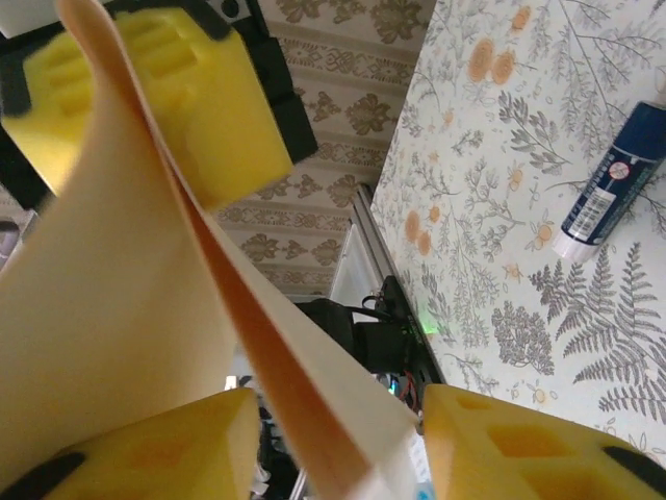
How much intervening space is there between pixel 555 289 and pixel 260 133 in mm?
276

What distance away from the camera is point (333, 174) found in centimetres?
69.8

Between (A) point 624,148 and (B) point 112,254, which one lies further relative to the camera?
(A) point 624,148

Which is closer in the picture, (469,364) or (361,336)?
(469,364)

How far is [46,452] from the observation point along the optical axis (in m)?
0.065

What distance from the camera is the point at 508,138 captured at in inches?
13.81

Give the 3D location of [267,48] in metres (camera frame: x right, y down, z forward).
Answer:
(-0.024, -0.072, 0.145)

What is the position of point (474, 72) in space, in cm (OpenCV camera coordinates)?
(13.8, -17.7, 40.4)

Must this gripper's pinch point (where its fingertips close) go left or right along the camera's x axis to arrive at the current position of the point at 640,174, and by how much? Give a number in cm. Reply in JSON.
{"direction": "right", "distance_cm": 16.7}

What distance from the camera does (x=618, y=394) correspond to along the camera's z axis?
0.243 m

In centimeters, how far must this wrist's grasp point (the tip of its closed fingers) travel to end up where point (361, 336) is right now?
38.9

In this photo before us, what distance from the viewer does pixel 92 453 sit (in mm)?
63

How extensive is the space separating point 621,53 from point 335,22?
1.291ft

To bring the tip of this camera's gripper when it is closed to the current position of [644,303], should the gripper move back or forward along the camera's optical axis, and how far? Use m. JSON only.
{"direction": "forward", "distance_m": 0.137}

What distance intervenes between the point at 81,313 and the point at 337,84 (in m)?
0.593

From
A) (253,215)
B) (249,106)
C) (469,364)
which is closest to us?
(249,106)

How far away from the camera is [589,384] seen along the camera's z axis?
0.858ft

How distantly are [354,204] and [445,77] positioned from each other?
12.27 inches

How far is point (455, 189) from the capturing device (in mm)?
426

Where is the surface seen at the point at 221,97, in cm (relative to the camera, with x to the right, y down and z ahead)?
(-2.3, -3.1, 8.2)

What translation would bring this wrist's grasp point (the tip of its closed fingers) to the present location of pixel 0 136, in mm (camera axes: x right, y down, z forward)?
(-101, -69, 26)

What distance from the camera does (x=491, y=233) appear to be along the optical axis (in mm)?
366

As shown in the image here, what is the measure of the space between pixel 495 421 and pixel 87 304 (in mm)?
76

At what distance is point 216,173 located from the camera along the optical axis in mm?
83

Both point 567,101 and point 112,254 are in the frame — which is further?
point 567,101

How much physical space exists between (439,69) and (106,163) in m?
0.472

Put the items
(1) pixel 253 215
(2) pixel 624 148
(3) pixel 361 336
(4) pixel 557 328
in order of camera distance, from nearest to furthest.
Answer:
(2) pixel 624 148 → (4) pixel 557 328 → (3) pixel 361 336 → (1) pixel 253 215
